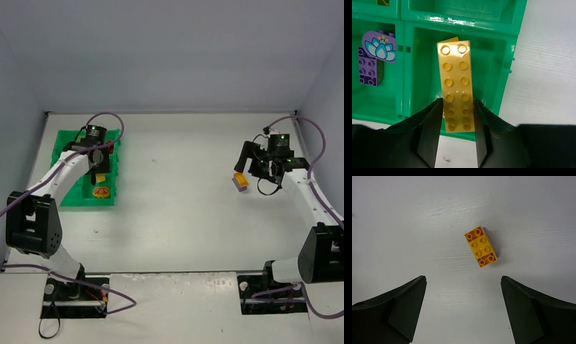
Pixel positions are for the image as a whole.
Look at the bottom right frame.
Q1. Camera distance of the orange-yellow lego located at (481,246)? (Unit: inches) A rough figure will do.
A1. Estimated at 9 inches.

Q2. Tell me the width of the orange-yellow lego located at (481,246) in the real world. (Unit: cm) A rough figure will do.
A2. It measures about 3 centimeters.

